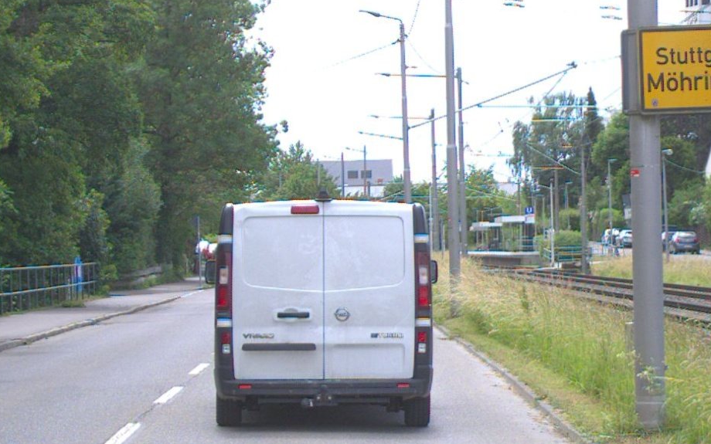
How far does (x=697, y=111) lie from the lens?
65.2 ft

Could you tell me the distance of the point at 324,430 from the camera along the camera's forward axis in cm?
2202

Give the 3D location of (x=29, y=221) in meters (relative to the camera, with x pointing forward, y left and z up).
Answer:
(72.99, 8.96, 0.03)

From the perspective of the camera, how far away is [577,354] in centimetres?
3155

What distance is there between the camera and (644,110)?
20.0m

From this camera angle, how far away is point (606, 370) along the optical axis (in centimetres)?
2786

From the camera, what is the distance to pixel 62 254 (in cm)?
7431

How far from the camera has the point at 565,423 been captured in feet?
78.1

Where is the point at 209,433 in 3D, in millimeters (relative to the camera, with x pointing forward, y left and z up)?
(21761, 1205, -1733)

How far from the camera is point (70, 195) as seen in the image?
7665 cm

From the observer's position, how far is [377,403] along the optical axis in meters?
21.3
